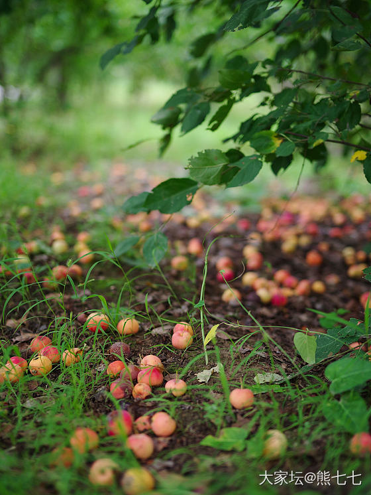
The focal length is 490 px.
Determine whether the green leaf at [171, 195] or the crabapple at [275, 444] is closer to the camera.
Answer: the crabapple
Now determine: the spot at [275, 308] or the spot at [222, 410], which is farther from the camera?
Answer: the spot at [275, 308]
Depth reading at the spot at [8, 421]?
Answer: 66.7 cm
